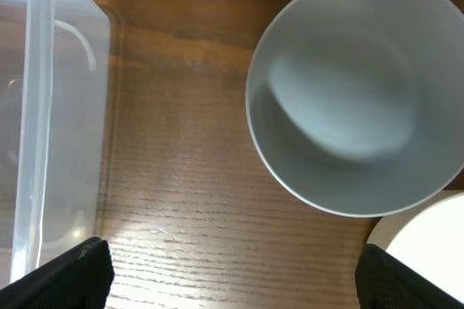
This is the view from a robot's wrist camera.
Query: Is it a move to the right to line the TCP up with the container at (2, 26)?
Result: no
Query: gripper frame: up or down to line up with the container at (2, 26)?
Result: up
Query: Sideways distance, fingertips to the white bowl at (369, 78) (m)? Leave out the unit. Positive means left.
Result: -0.087
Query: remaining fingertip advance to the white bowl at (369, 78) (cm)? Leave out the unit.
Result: 13.9
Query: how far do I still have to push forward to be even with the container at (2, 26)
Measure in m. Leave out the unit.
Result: 0.151
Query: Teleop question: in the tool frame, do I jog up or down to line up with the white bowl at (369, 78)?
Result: up
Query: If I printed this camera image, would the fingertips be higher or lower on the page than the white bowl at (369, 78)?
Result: lower
